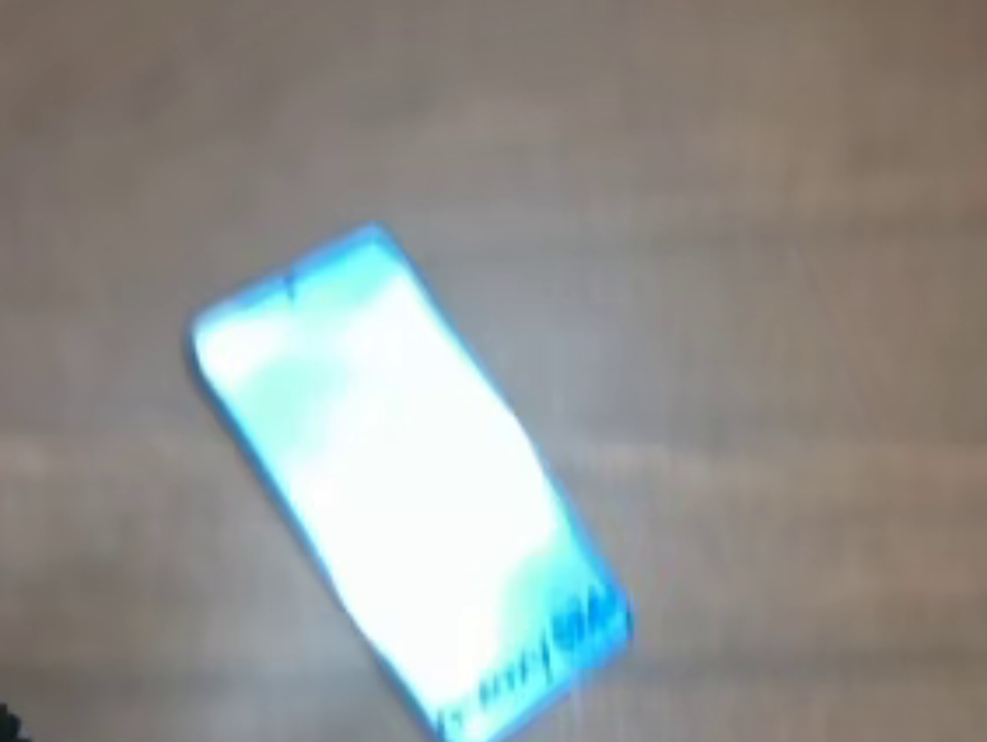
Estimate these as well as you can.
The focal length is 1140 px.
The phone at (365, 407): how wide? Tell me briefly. Something like 7.7 cm.
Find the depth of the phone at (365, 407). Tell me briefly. Around 36.4 cm.
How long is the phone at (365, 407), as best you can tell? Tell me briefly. Around 16.3 cm long.
